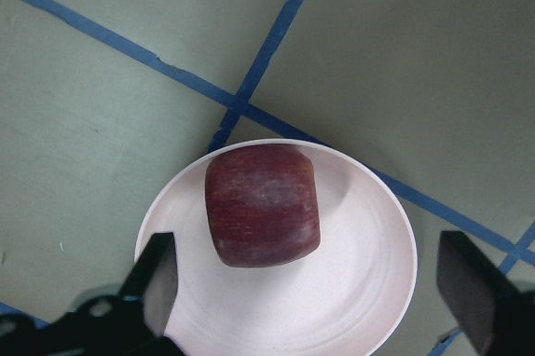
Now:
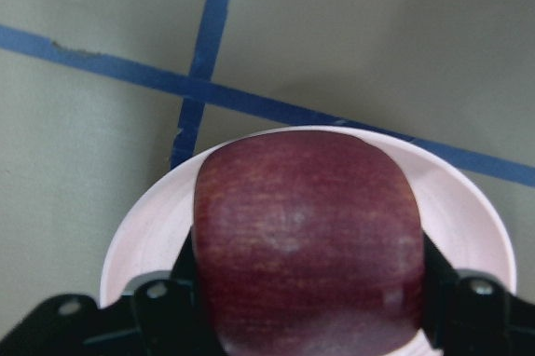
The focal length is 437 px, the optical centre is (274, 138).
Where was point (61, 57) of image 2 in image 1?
[159, 67]
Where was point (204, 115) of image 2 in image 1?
[238, 122]
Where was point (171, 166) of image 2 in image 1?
[208, 150]
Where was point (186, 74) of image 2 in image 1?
[234, 94]
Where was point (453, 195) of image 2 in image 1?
[380, 202]
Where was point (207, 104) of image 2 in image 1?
[242, 116]
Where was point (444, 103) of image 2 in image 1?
[385, 146]
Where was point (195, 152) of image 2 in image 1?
[225, 144]
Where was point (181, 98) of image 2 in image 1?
[226, 108]
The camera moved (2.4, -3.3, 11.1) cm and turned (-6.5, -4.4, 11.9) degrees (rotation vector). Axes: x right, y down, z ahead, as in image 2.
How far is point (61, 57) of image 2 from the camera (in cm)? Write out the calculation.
Same point in image 1: (159, 67)
Lens distortion: small
Without the rotation = (159, 67) rotated by (6.5, 4.4, -11.9) degrees = (175, 39)
Parallax in x = 175 - 61 = 114 px
Pixels from centre = 175 - 274 = -99 px
Depth = (focal length * move right - pixels from centre * move ahead) / parallax = (437 * 2.4 - (-99) * 11.1) / 114 = (1048.8 - (-1098.9)) / 114 = 2147.7 / 114 = 18.8 cm
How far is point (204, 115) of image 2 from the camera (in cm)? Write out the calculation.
Same point in image 1: (238, 122)
Lens distortion: small
Without the rotation = (238, 122) rotated by (6.5, 4.4, -11.9) degrees = (264, 77)
Parallax in x = 264 - 204 = 60 px
Pixels from centre = 264 - 274 = -10 px
Depth = (focal length * move right - pixels from centre * move ahead) / parallax = (437 * 2.4 - (-10) * 11.1) / 60 = (1048.8 - (-111)) / 60 = 1159.8 / 60 = 19.3 cm
